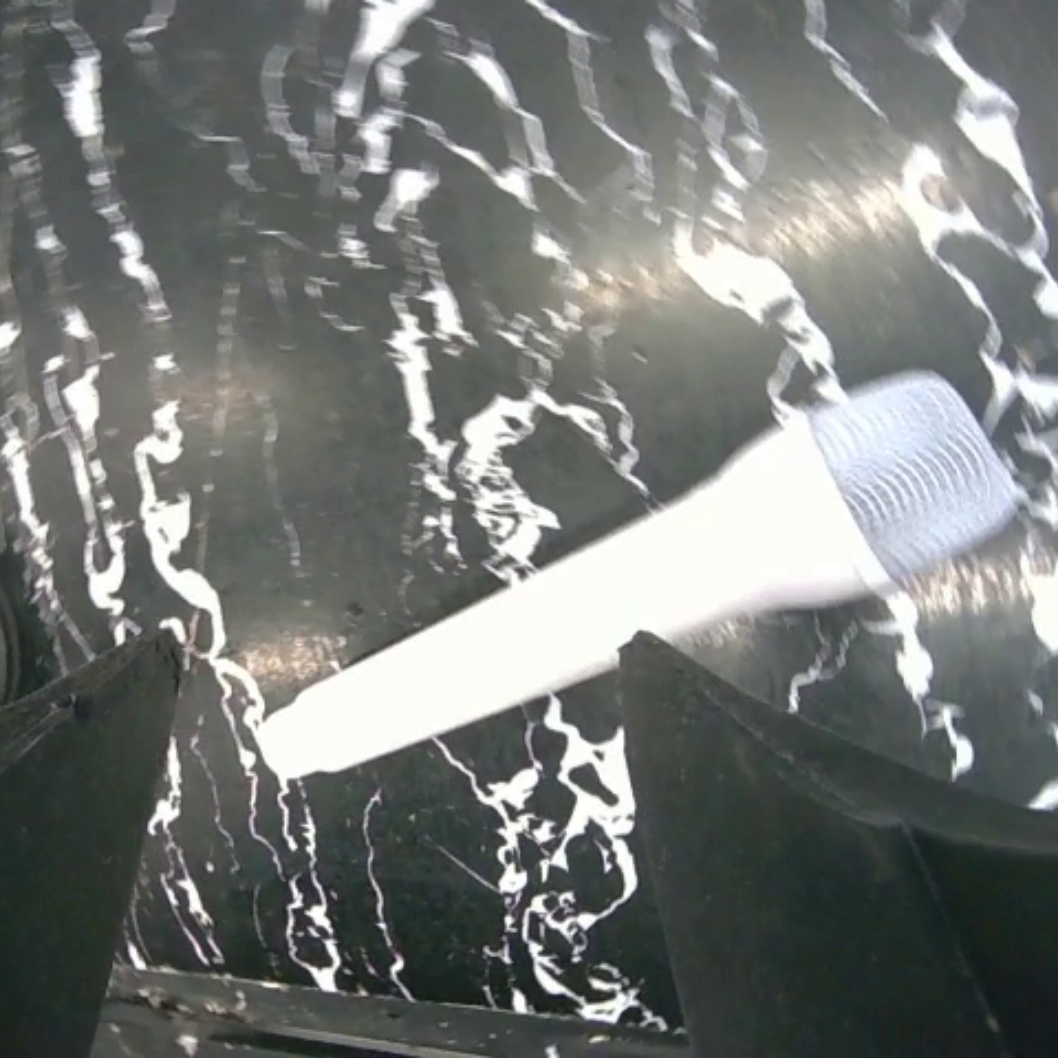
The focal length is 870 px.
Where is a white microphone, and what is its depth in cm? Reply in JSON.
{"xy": [878, 486], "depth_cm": 18.8}
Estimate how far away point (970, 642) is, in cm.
22.5
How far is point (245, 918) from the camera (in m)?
0.363
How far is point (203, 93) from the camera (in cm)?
29.1
